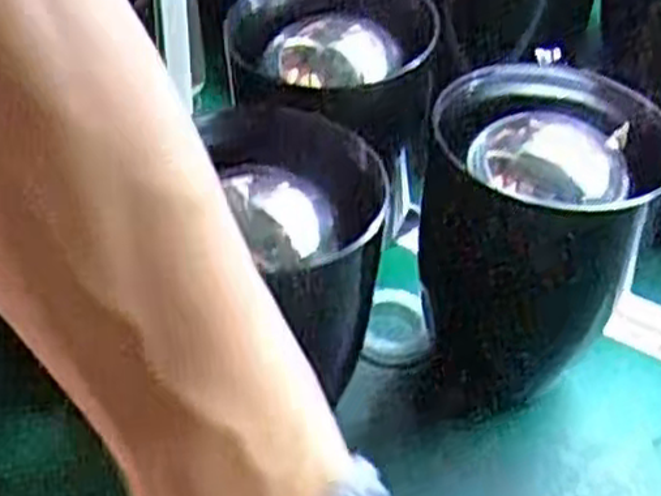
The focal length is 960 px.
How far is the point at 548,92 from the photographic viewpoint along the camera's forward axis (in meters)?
0.569

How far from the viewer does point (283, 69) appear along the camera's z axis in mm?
599

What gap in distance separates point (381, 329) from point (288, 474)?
39.5 cm

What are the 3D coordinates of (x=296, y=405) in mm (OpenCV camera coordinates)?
(-9, 39, 243)

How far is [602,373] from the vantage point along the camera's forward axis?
63.6 centimetres

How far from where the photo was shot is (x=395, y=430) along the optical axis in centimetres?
58.0

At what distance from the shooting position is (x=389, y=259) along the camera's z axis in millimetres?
709

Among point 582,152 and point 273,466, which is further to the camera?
point 582,152

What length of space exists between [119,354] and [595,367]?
0.480 meters

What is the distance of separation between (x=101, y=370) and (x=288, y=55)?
0.409 meters

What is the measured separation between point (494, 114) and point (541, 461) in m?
0.208

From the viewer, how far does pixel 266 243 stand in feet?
1.593

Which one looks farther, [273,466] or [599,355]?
[599,355]

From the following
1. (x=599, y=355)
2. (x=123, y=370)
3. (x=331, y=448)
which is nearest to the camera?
(x=123, y=370)

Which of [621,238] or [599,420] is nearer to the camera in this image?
[621,238]

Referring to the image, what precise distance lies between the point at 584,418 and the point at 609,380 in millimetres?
41

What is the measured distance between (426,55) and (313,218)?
14.0 cm

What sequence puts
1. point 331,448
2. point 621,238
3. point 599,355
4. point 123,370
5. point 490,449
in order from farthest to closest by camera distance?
point 599,355 > point 490,449 > point 621,238 > point 331,448 > point 123,370

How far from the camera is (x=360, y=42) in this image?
0.601 metres

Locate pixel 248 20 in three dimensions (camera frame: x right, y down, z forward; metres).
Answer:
(-0.056, -0.155, 0.643)

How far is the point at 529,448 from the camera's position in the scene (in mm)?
587

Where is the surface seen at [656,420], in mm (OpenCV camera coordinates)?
(205, 108, 615)

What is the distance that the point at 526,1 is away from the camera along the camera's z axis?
72.5 centimetres
